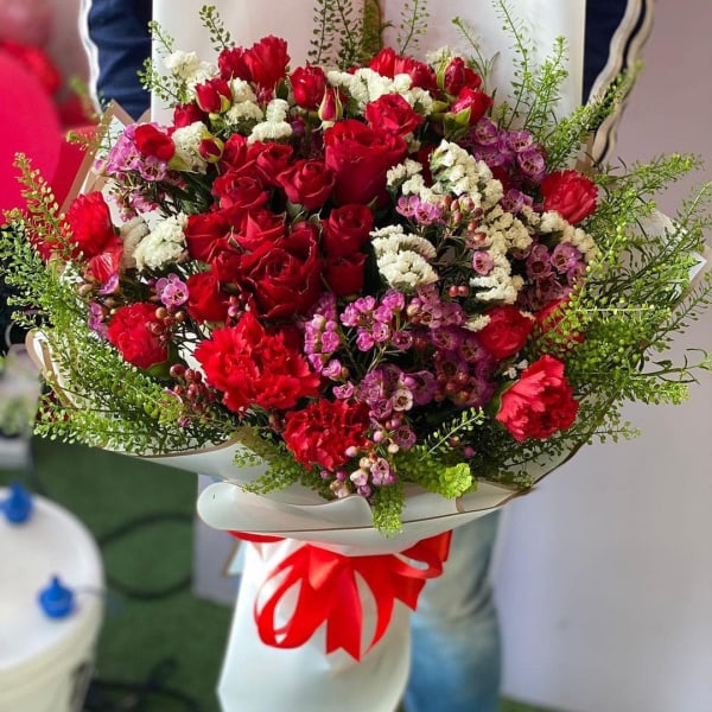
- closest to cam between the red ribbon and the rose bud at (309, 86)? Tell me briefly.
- Looks like the rose bud.
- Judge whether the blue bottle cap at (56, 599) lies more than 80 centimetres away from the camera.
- Yes
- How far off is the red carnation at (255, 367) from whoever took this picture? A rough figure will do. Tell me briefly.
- It's about 79 centimetres away.
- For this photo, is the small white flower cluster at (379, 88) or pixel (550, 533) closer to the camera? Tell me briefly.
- The closer one is the small white flower cluster at (379, 88).
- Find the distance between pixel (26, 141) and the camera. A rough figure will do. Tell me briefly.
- About 108 centimetres from the camera.
